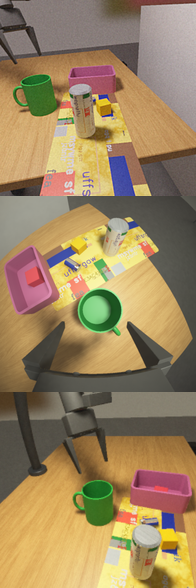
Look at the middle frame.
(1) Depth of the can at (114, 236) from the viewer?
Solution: 234 millimetres
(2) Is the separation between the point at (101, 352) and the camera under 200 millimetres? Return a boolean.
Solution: false
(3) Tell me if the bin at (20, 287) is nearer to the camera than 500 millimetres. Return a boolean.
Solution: true
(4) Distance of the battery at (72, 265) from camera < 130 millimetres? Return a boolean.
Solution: false
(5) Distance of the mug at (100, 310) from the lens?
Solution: 317 millimetres
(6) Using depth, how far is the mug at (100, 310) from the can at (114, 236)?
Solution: 211 millimetres
